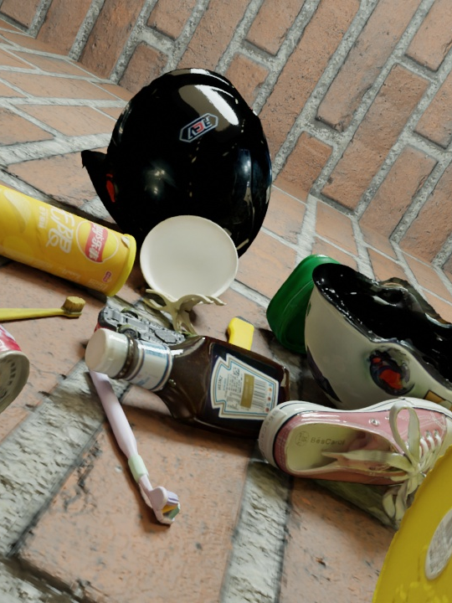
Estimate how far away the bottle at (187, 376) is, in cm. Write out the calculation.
Edges: (85, 349), (286, 399)
Actual span ≈ 17.9 cm
Span in pixels = √((286 - 85)² + (399 - 349)²) = 207 px
Focal length ≈ 770 px
Distance from the camera = focal length × actual span / span in pixels = 770 × 17.9 / 207 = 66.6 cm
